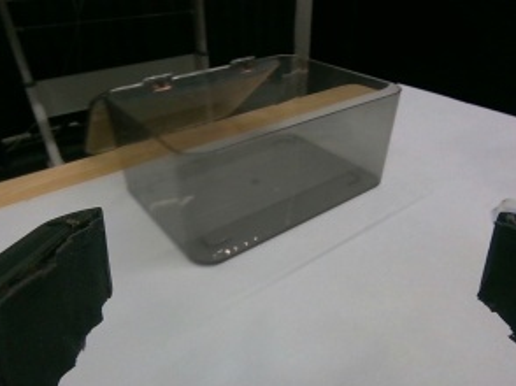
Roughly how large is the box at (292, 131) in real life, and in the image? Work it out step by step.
Actual size ≈ 26.2 cm
Edges: (129, 188), (397, 95)
Size in pixels = √((397 - 129)² + (188 - 95)²) = 284 px
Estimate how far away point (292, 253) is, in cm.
31.3
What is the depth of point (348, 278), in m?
0.290
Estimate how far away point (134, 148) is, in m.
0.315
